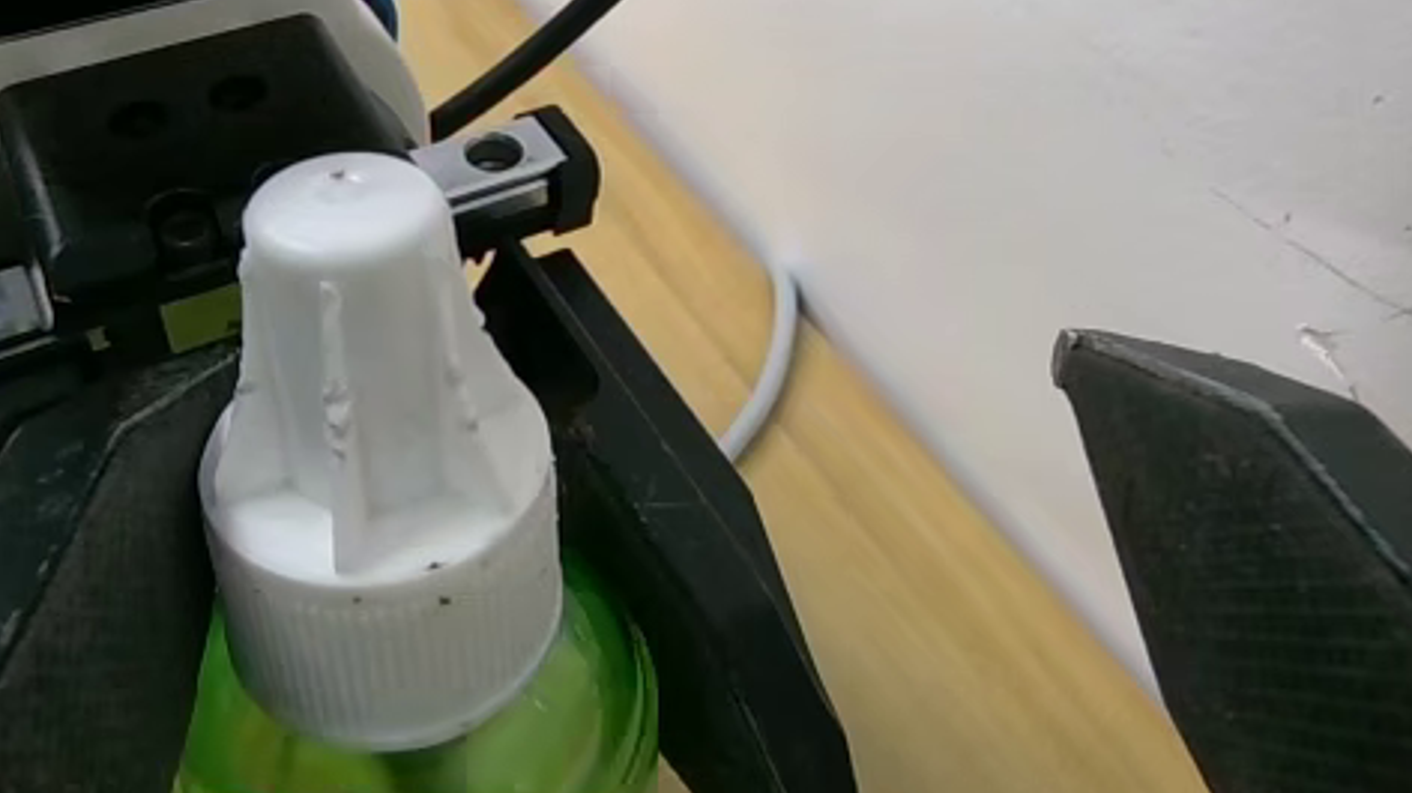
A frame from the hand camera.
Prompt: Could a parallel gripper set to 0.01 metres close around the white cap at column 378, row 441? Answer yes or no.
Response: No

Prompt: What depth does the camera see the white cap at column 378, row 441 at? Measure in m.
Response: It's 0.08 metres away.

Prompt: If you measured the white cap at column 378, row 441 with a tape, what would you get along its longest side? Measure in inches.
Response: It measures roughly 2 inches.

